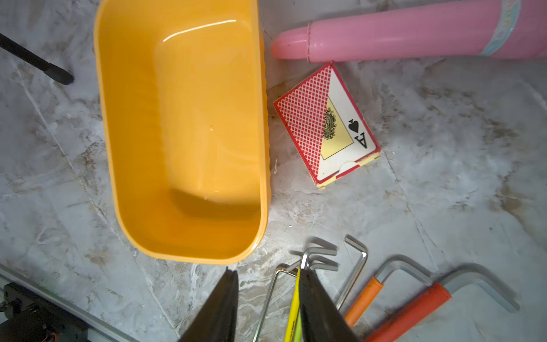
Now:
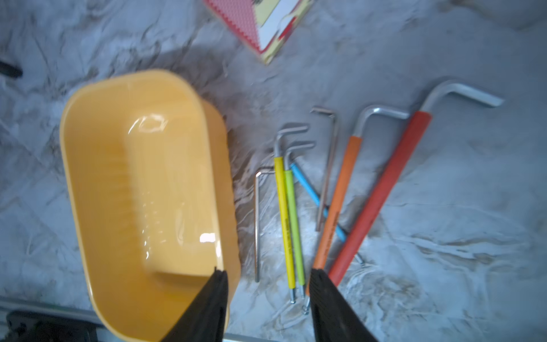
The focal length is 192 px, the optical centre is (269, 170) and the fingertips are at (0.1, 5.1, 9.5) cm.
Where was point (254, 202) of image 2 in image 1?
[268, 289]
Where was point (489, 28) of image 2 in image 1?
[527, 243]
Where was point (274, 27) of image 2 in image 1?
[335, 167]
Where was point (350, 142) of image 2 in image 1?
[372, 281]
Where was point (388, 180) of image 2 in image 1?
[398, 328]
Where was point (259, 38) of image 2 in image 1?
[318, 168]
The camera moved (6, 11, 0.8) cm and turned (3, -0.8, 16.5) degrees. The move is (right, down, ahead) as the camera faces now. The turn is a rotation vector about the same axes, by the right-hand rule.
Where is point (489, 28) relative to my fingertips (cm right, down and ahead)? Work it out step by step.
Match in image 1: (527, 243)
Lens distortion: small, but non-square pixels can throw off triangulation
Depth by eye ≈ 15.8 cm
Right of the camera ≈ 18.1 cm
Down from the camera ≈ -10.9 cm
Offset = (right, down, depth) - fingertips = (18.1, -10.9, 15.8) - (0.1, 5.1, 9.5) = (18.0, -16.0, 6.3) cm
Would the fingertips close on that exact spot? no
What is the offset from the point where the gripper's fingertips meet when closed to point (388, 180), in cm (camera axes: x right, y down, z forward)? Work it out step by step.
Match in image 1: (398, 328)
Lens distortion: small, but non-square pixels can throw off triangulation
Depth by eye ≈ 17.7 cm
Right of the camera = (x - centre x) · depth / focal length = (388 - 269) · 17.7 / 192 = 11.0 cm
Down from the camera = (y - centre y) · depth / focal length = (180 - 170) · 17.7 / 192 = 0.9 cm
Offset = (right, down, depth) - fingertips = (11.0, 0.9, 17.7) - (0.1, 5.1, 9.5) = (10.9, -4.2, 8.2) cm
Would the fingertips close on that exact spot? no
